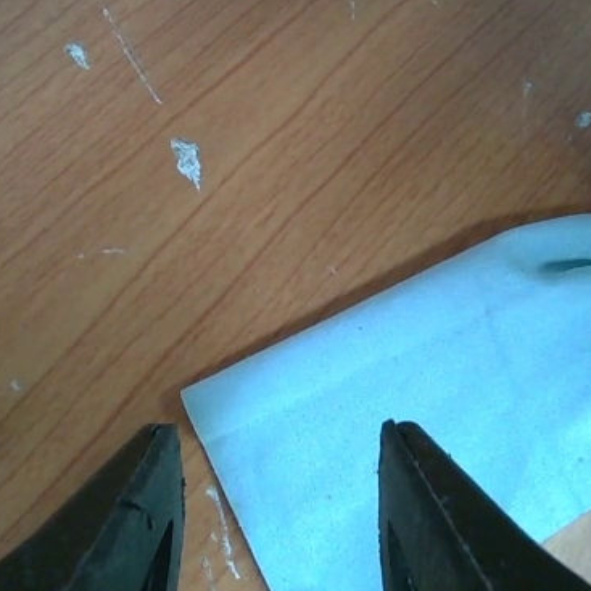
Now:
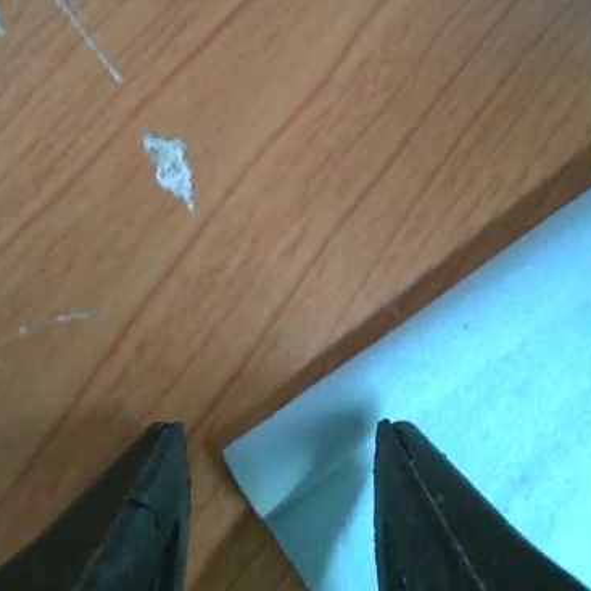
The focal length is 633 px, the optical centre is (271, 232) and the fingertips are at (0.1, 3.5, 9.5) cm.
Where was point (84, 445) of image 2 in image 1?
[112, 336]
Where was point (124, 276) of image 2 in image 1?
[150, 228]
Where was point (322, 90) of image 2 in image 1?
[295, 119]
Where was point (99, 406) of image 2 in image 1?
[123, 312]
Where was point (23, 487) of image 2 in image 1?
[70, 357]
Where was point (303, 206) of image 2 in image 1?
[274, 194]
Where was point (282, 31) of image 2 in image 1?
[270, 78]
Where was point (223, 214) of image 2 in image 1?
[219, 194]
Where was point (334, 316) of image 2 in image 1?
[289, 269]
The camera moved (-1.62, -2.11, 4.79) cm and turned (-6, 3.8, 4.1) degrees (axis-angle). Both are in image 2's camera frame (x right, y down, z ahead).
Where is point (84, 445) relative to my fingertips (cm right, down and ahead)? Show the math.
Match in image 1: (112, 336)
Lens distortion: small
Corrected for the turn = (112, 336) rotated by (6, -3.8, -4.1) degrees = (74, 283)
Parallax in y = 283 − 445 = -162 px
Pixels from centre = 283 − 232 = 51 px
Depth = (focal length × move down − pixels from centre × move ahead) / parallax = (633 × (-2.11) − 51 × 4.79) / (-162) = (-1335.63 − 244.29) / (-162) = -1579.92 / (-162) = 9.8 cm
Right of the camera = (x − centre x) × depth / focal length = (84 − 271) × 9.8 / 633 = -2.9 cm
Down from the camera = (y − centre y) × depth / focal length = (445 − 232) × 9.8 / 633 = 3.3 cm
Offset = (right, down, depth) − fingertips = (-2.9, 3.3, 9.8) − (0.1, 3.5, 9.5) = (-3.0, -0.2, 0.3) cm
Between the fingers? maybe
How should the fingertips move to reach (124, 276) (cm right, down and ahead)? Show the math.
Match in image 1: (150, 228)
Lens distortion: small
Corrected for the turn = (150, 228) rotated by (6, -3.8, -4.1) degrees = (103, 171)
Parallax in y = 171 − 276 = -105 px
Pixels from centre = 171 − 232 = -61 px
Depth = (focal length × move down − pixels from centre × move ahead) / parallax = (633 × (-2.11) − (-61) × 4.79) / (-105) = (-1335.63 − (-292.19)) / (-105) = -1043.44 / (-105) = 9.9 cm
Right of the camera = (x − centre x) × depth / focal length = (124 − 271) × 9.9 / 633 = -2.3 cm
Down from the camera = (y − centre y) × depth / focal length = (276 − 232) × 9.9 / 633 = 0.7 cm
Offset = (right, down, depth) − fingertips = (-2.3, 0.7, 9.9) − (0.1, 3.5, 9.5) = (-2.4, -2.8, 0.4) cm
Between the fingers? no
